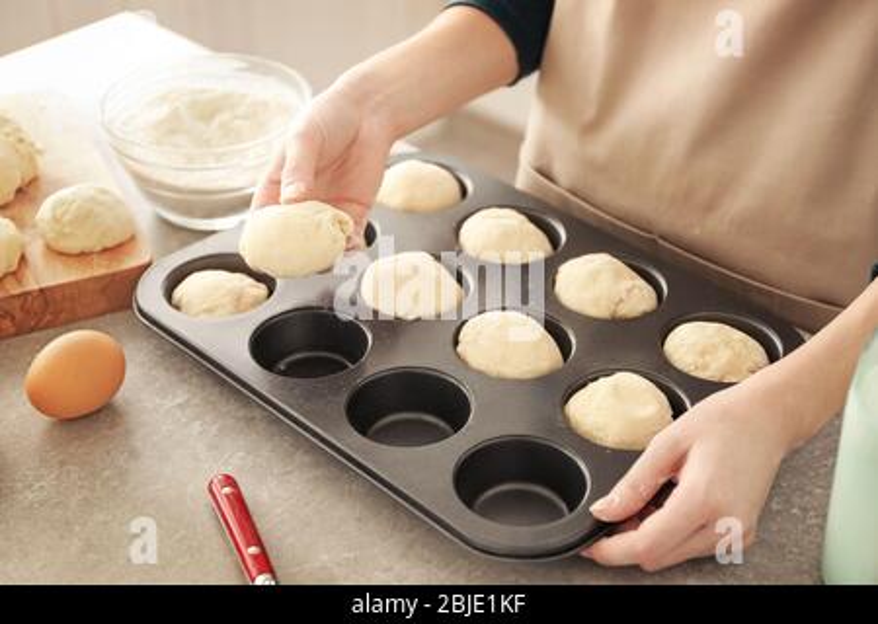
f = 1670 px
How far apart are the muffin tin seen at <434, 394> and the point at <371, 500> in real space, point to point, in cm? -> 8.9 centimetres.
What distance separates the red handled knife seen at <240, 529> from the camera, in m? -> 0.871 metres.
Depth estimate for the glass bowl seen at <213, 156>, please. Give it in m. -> 1.083 metres.
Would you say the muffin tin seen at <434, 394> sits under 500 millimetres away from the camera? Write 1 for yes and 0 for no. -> 0
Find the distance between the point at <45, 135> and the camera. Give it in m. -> 1.176 metres.
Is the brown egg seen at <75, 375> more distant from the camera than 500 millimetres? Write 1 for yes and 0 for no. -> 1
